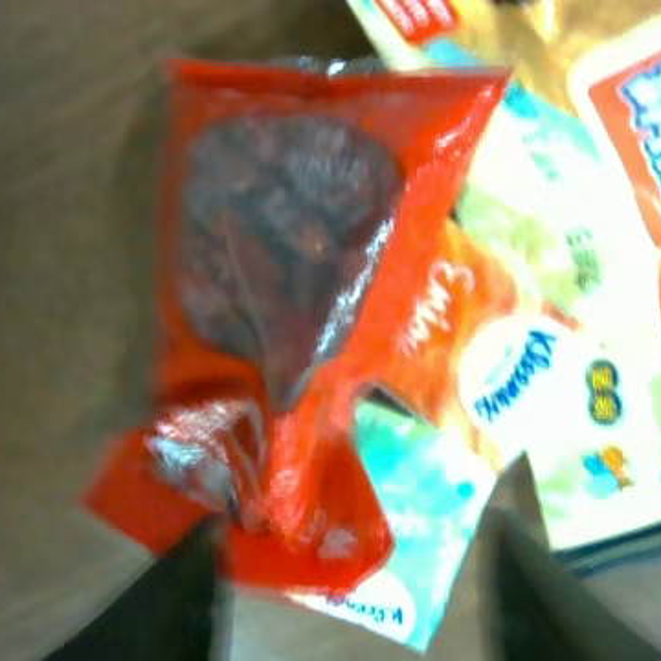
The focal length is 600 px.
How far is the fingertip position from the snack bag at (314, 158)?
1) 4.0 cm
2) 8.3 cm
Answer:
2
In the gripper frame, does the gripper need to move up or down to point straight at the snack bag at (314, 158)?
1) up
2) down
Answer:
1
